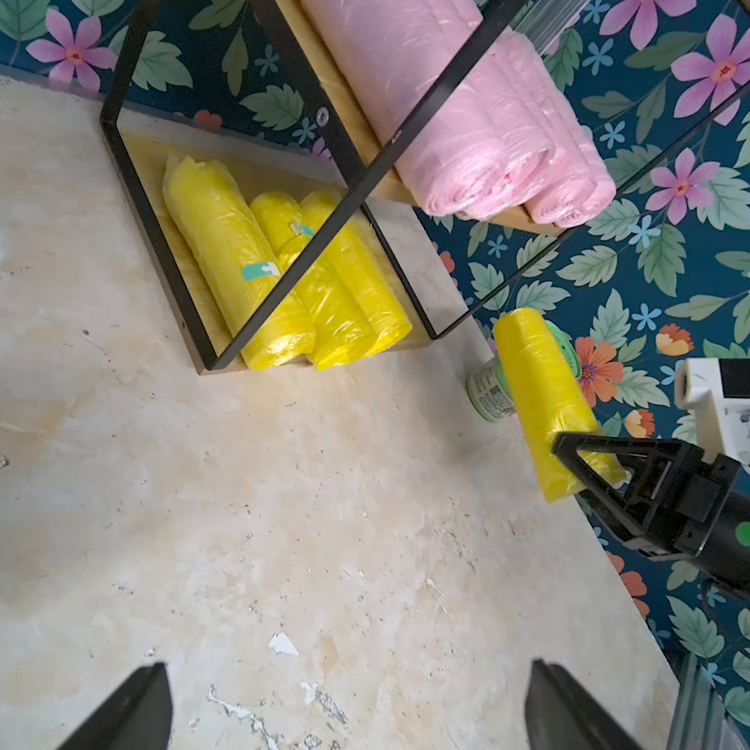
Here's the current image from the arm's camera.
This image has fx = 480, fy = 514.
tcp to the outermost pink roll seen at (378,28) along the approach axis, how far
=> 0.210 metres.
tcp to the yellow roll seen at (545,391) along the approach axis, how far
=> 0.274 metres.
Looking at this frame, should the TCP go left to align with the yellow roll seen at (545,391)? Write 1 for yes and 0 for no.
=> 0
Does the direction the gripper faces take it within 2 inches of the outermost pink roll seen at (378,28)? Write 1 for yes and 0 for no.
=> 0
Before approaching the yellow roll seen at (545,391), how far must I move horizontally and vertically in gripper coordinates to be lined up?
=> 0.144 metres right, 0.061 metres down.
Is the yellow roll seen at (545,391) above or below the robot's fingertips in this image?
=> Above.
